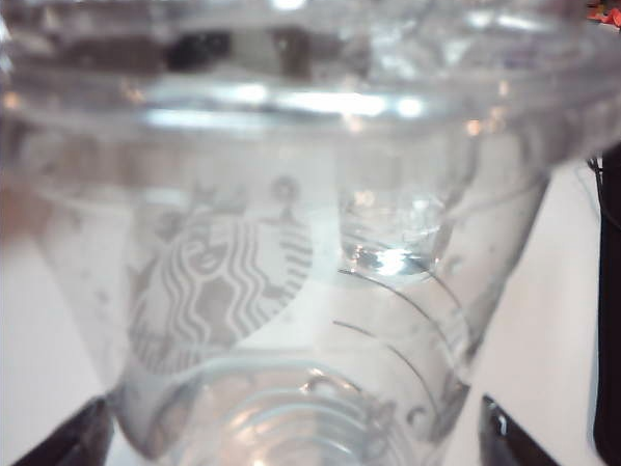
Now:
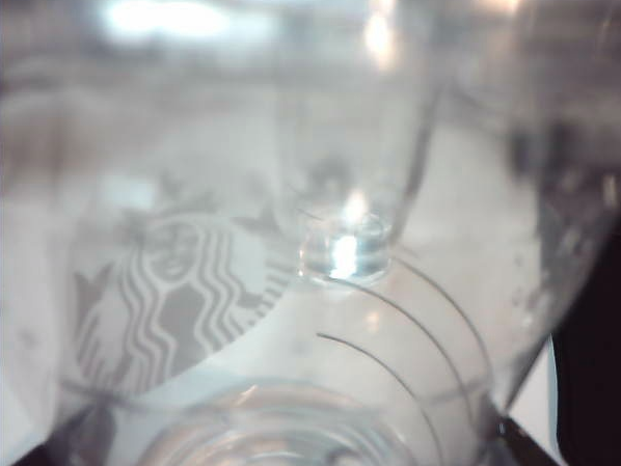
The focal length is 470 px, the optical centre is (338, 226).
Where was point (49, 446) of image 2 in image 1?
on the gripper
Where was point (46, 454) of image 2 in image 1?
on the gripper
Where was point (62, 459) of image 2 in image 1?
on the gripper
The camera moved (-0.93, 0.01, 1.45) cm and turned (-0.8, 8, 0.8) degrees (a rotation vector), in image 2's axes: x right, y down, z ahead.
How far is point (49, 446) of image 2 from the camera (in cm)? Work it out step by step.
In image 1: it moves with the camera, so can't triangulate
Depth ~ 8.1 cm
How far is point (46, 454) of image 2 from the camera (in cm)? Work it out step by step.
In image 1: it moves with the camera, so can't triangulate
Depth ~ 7.9 cm
